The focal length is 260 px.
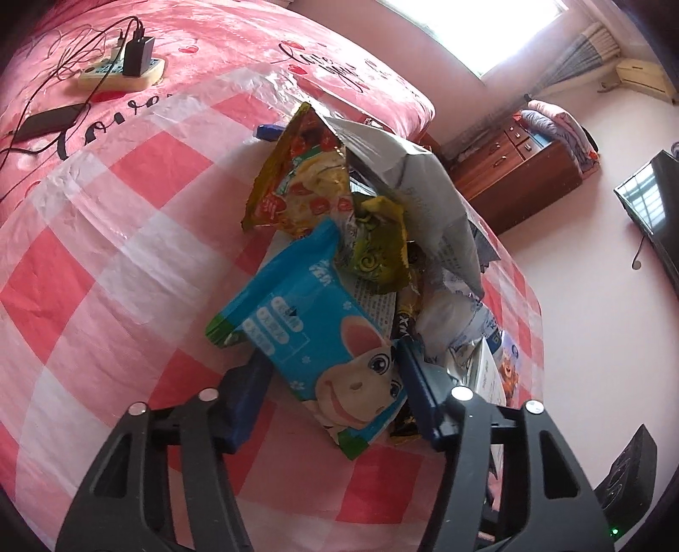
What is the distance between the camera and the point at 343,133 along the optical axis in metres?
0.124

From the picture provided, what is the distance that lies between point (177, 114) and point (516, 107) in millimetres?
2539

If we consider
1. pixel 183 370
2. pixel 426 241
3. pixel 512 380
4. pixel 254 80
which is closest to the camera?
pixel 183 370

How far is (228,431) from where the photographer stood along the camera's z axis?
0.062 meters

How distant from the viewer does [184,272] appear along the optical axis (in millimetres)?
119

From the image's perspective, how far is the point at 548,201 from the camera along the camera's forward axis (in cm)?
107.7

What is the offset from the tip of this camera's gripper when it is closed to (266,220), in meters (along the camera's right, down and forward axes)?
(-0.039, -0.067, 0.010)

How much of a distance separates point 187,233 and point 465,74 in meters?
2.536

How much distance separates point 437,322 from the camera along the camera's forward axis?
14.5 centimetres

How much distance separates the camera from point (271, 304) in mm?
101

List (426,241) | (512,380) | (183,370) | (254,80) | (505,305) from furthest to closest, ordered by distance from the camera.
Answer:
1. (505,305)
2. (254,80)
3. (512,380)
4. (426,241)
5. (183,370)

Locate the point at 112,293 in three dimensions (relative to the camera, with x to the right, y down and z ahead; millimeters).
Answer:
(-109, 8, 93)

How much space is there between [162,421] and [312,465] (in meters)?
0.083

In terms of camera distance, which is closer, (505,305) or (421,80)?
(505,305)

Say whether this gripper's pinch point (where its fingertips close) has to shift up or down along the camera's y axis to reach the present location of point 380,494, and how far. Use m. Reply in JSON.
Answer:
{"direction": "down", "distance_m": 0.099}

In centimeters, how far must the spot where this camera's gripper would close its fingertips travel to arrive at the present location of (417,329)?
5.3

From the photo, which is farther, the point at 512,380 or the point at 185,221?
the point at 512,380

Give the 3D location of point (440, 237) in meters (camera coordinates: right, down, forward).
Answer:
(0.053, -0.020, 0.124)

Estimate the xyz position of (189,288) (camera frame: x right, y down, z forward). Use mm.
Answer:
(-74, 5, 117)

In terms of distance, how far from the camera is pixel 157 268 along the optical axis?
0.111 m

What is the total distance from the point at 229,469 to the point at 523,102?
2656 mm

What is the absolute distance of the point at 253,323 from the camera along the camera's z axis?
0.101 m

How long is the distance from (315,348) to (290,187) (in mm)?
83

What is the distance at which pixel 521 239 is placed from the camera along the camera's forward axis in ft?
3.869

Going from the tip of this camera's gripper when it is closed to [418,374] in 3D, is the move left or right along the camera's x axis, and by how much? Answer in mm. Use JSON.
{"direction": "right", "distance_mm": 31}

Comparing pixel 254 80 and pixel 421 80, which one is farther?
pixel 421 80
